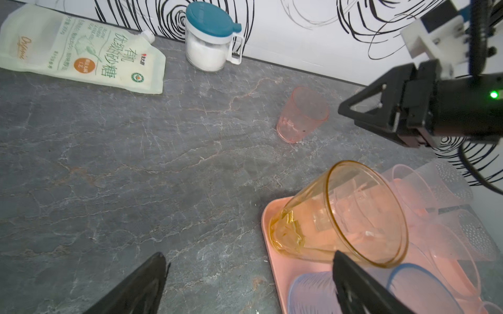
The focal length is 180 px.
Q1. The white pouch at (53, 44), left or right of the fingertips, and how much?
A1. 290 mm left

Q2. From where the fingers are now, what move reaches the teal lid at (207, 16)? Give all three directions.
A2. 70 mm left, 159 mm up and 318 mm forward

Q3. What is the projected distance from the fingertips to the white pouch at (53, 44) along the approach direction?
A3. 250 mm

